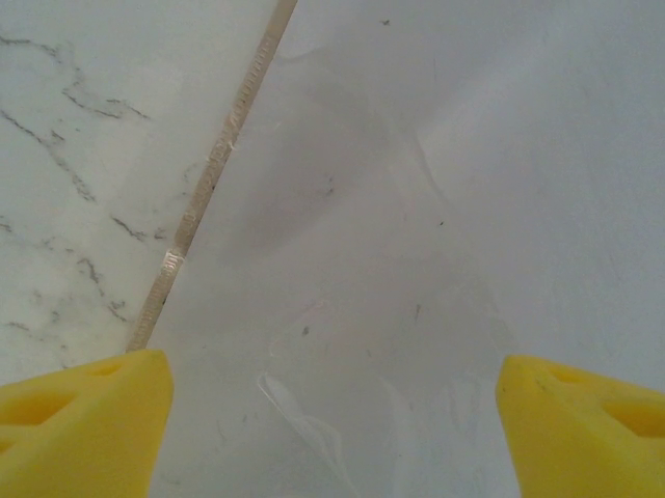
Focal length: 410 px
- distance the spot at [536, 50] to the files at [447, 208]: 2.9 in.
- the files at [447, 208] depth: 5.3 in.
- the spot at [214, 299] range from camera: 4.4 in.
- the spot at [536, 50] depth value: 5.9 in.
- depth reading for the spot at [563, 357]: 6.0 in.
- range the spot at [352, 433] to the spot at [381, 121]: 3.8 in.
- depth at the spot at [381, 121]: 5.1 in.
